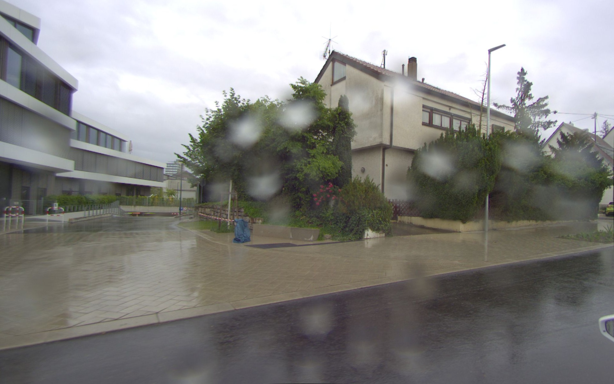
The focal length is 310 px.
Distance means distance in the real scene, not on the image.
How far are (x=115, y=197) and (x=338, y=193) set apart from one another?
51.2 m

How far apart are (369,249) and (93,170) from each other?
175 ft

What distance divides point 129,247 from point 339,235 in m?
6.31

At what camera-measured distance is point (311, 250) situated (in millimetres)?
12652

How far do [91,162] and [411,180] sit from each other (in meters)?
53.0

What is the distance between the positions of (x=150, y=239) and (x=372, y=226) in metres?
7.40

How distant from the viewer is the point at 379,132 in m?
15.4

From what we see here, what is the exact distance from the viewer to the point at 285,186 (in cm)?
1448

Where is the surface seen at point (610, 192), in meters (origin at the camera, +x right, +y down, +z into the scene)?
(31.85, -0.19, 33.28)

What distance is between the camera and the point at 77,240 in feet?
32.6

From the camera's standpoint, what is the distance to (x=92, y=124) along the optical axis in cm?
5168

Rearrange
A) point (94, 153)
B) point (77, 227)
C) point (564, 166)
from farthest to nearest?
1. point (94, 153)
2. point (77, 227)
3. point (564, 166)

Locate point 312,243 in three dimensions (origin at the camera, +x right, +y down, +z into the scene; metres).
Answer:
(0.11, 1.57, 10.52)

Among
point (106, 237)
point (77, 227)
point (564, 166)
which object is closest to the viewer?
point (106, 237)

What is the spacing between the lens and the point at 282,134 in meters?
12.7

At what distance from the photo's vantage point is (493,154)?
13.4 metres

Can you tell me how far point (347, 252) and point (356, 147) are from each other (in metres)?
7.50

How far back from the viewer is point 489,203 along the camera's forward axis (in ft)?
49.1

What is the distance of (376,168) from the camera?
1605 cm

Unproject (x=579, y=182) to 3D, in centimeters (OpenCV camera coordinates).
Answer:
(1545, -64, 1797)

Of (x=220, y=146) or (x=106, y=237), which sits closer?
(x=106, y=237)

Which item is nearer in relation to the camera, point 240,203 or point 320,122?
point 320,122

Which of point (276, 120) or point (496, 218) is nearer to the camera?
point (276, 120)
